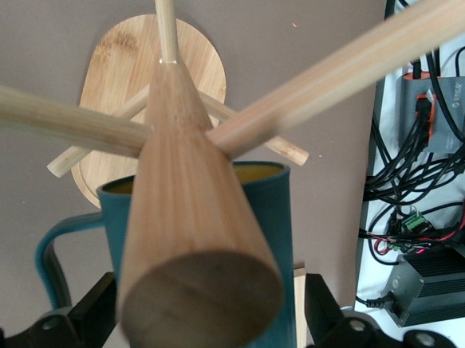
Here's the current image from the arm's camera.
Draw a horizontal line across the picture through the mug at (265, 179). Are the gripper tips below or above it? below
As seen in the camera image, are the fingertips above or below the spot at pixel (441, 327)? above
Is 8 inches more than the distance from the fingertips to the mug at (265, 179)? yes
